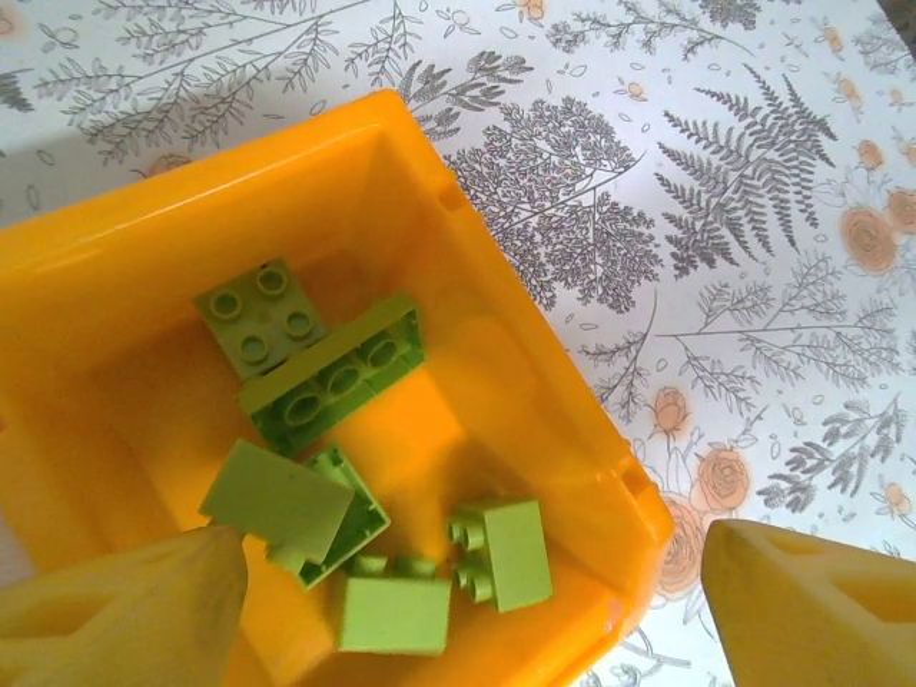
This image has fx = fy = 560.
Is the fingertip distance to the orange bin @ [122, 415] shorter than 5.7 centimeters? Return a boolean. False
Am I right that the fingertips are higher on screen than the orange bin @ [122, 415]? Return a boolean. False.
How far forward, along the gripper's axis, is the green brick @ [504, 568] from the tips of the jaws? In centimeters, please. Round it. Approximately 6 centimeters.
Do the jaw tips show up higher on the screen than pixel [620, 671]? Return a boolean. True.
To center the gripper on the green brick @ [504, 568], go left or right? Right.
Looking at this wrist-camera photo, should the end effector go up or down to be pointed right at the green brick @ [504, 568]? Down, in the camera frame.
